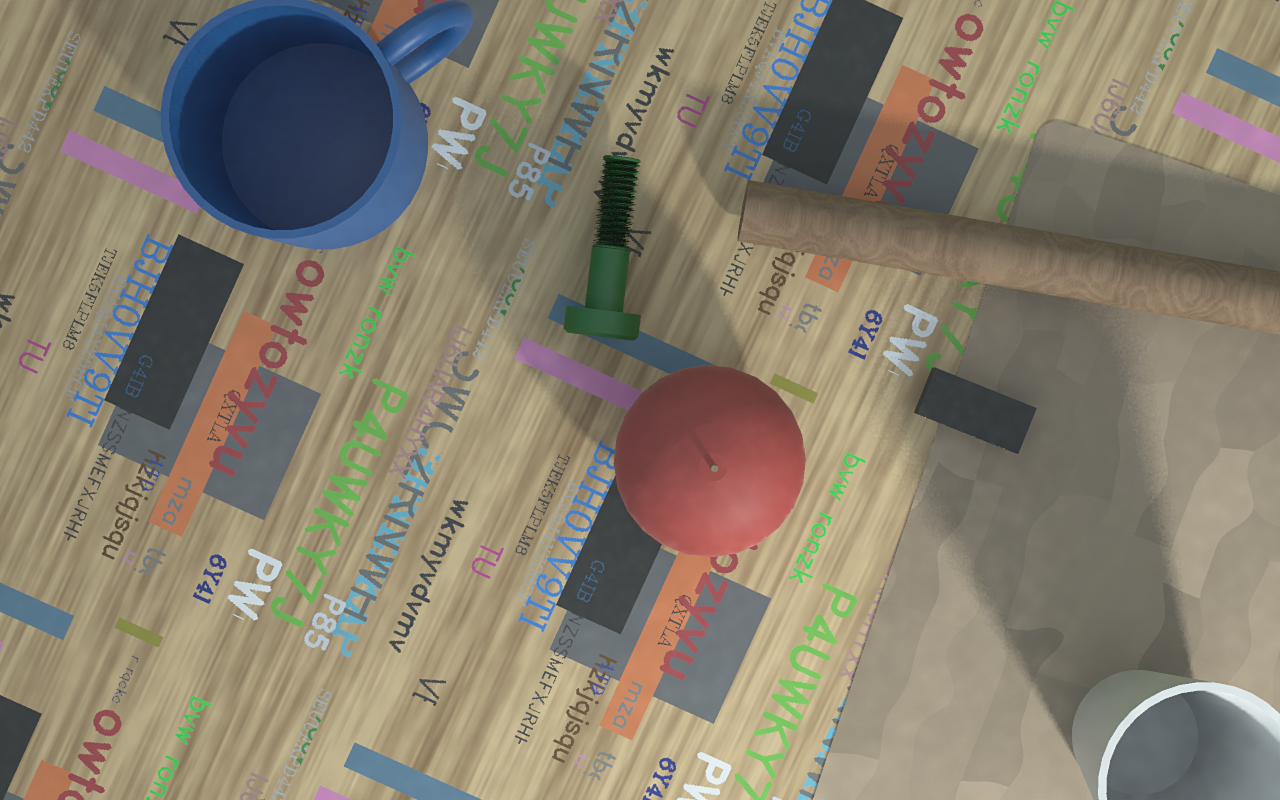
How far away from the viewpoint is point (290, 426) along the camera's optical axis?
0.81 metres

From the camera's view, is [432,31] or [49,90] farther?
[49,90]

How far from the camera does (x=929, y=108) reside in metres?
0.81

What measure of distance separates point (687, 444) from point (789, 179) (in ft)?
0.43

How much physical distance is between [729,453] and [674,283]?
0.318 ft

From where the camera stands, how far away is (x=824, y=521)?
31.99 inches

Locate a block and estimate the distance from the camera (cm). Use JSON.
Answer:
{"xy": [975, 410], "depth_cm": 80.0}

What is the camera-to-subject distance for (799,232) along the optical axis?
0.78m

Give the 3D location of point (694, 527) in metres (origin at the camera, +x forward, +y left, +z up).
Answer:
(0.749, -0.021, -0.049)

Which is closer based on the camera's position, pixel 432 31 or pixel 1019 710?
pixel 432 31

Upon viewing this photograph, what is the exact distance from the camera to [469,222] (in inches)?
31.77

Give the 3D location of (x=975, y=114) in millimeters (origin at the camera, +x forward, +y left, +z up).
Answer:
(807, -137, 117)

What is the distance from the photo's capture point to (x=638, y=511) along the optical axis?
0.76 meters

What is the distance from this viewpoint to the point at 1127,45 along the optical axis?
0.81 m

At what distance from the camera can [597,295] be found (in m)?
0.79

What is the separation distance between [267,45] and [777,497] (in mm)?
268

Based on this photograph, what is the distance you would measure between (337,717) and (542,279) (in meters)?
0.20
